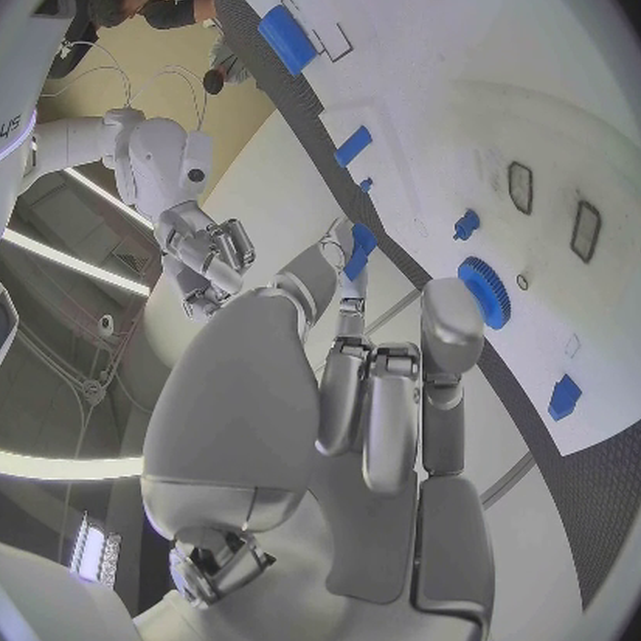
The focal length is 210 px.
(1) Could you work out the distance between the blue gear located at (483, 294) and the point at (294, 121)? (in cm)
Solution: 50.6 centimeters
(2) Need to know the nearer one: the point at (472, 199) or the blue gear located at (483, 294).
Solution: the point at (472, 199)
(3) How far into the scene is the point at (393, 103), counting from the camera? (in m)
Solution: 0.123 meters
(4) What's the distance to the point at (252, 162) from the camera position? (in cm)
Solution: 110.3 centimeters
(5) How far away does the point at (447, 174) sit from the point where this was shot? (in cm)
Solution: 12.4 centimeters
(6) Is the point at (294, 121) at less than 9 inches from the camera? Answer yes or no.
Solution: no
